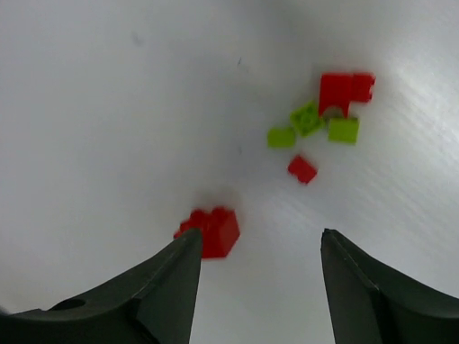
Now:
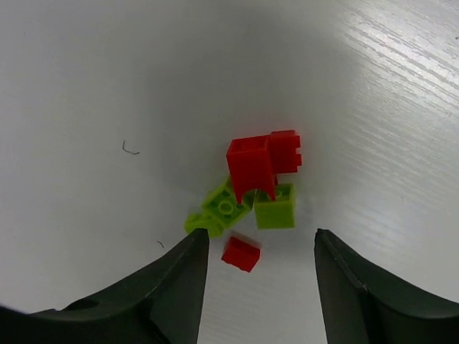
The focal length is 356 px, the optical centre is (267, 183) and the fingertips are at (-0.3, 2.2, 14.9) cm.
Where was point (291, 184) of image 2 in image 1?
[358, 116]
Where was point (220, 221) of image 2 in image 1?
[298, 132]
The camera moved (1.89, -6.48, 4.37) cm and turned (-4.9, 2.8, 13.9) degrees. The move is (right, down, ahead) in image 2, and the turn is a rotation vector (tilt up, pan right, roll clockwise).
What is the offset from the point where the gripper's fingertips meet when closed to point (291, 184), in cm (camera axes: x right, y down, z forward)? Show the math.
Same point in image 1: (358, 116)
Lens distortion: small
Without the rotation = (358, 116) rotated by (4.9, -2.8, -13.9) degrees = (319, 67)
Parallax in y = 67 − 184 = -117 px
Pixels from centre = 67 − 183 = -116 px
Depth = (focal length × move down − pixels from centre × move ahead) / parallax = (356 × (-6.48) − (-116) × 4.37) / (-117) = (-2306.88 − (-506.92)) / (-117) = -1799.96 / (-117) = 15.4 cm
Right of the camera = (x − centre x) × depth / focal length = (291 − 267) × 15.4 / 356 = 1.0 cm
Down from the camera = (y − centre y) × depth / focal length = (184 − 183) × 15.4 / 356 = 0.0 cm
Offset = (right, down, depth) − fingertips = (1.0, 0.0, 15.4) − (-0.3, 2.2, 14.9) = (1.3, -2.2, 0.5) cm
Between the fingers? no
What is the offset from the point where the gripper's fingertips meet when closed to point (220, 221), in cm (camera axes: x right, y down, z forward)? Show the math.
Same point in image 1: (298, 132)
Lens distortion: small
Without the rotation = (298, 132) rotated by (4.9, -2.8, -13.9) degrees = (264, 97)
Parallax in y = 97 − 221 = -124 px
Pixels from centre = 97 − 183 = -86 px
Depth = (focal length × move down − pixels from centre × move ahead) / parallax = (356 × (-6.48) − (-86) × 4.37) / (-124) = (-2306.88 − (-375.82)) / (-124) = -1931.06 / (-124) = 15.6 cm
Right of the camera = (x − centre x) × depth / focal length = (220 − 267) × 15.6 / 356 = -2.1 cm
Down from the camera = (y − centre y) × depth / focal length = (221 − 183) × 15.6 / 356 = 1.7 cm
Offset = (right, down, depth) − fingertips = (-2.1, 1.7, 15.6) − (-0.3, 2.2, 14.9) = (-1.8, -0.5, 0.7) cm
Between the fingers? maybe
